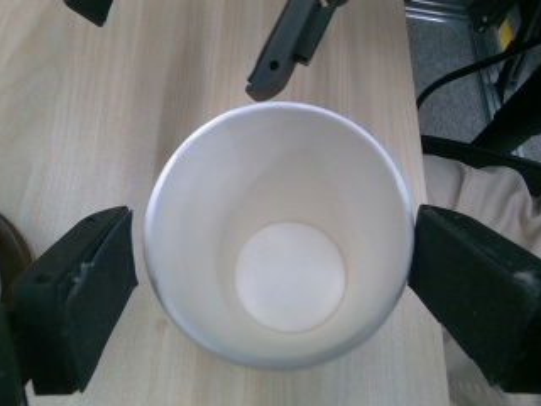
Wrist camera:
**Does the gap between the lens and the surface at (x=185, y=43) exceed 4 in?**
Yep.

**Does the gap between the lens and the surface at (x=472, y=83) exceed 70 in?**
Nope.

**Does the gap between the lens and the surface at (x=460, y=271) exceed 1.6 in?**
Yep.

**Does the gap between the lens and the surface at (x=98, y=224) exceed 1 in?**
Yep.

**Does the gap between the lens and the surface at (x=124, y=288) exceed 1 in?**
Yep.

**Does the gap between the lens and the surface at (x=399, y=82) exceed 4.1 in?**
Yep.

